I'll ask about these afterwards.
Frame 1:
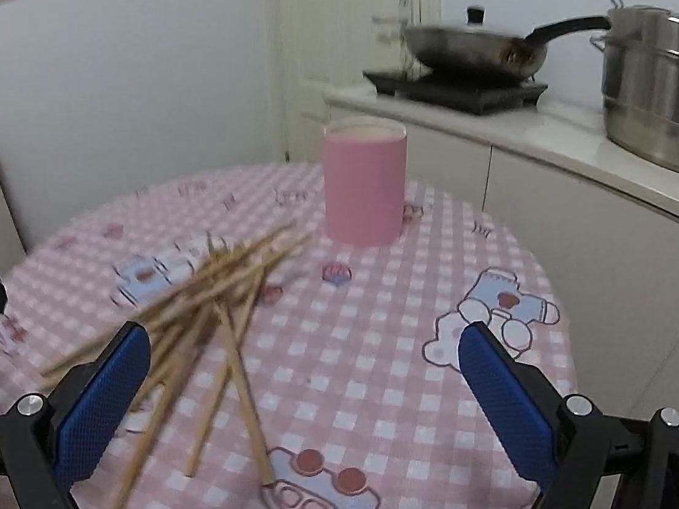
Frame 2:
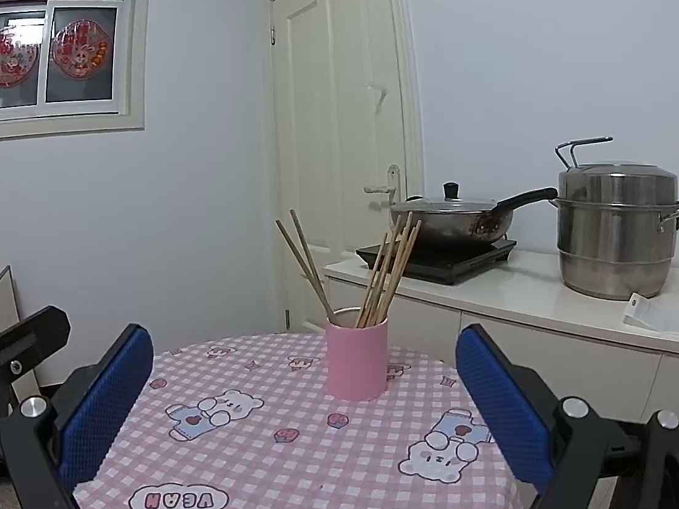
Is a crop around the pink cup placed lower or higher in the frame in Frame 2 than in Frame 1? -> Lower.
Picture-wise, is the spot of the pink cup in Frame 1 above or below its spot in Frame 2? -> Above.
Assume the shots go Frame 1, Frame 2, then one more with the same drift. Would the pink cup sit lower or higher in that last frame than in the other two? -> Lower.
